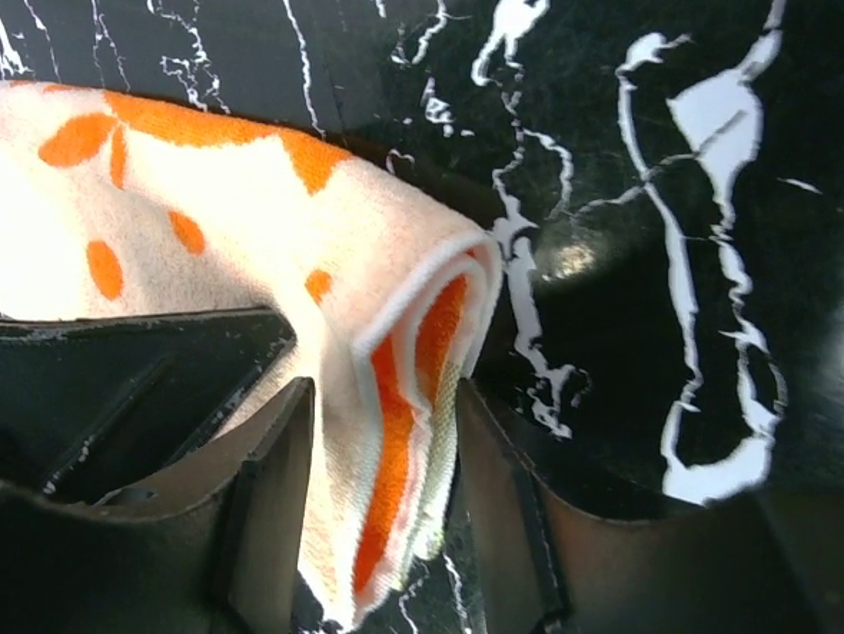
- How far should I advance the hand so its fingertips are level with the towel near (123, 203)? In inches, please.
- 3.0 in along the approach axis.
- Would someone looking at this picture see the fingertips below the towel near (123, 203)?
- Yes.
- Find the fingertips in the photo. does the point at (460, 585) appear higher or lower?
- The point at (460, 585) is lower in the photo.
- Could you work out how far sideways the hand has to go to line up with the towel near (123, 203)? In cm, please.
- That's 9.2 cm to the left.
